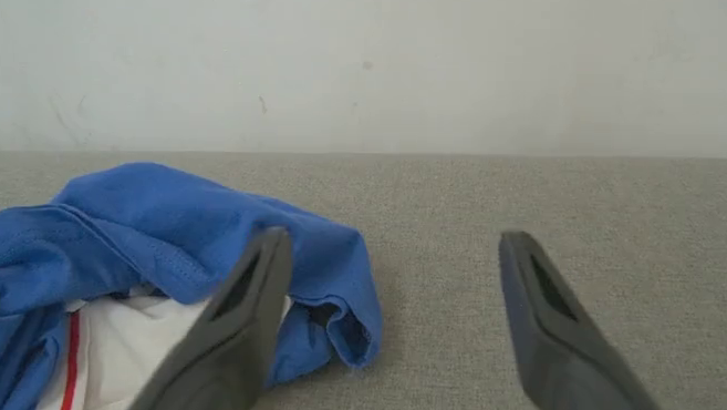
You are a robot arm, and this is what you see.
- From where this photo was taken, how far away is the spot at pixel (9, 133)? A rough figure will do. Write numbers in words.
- Seventy-two centimetres.
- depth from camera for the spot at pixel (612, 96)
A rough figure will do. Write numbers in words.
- Fifty-six centimetres.
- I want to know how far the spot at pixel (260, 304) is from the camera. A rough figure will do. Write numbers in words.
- Nine centimetres.
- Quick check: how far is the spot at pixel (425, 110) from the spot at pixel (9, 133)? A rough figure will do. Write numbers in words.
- Fifty-three centimetres.
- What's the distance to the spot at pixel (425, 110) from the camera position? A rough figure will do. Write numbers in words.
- Sixty centimetres.
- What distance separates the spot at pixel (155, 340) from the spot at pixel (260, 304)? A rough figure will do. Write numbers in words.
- Nineteen centimetres.
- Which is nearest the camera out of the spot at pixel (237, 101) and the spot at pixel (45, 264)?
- The spot at pixel (45, 264).
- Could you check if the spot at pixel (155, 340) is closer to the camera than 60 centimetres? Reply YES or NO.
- YES.
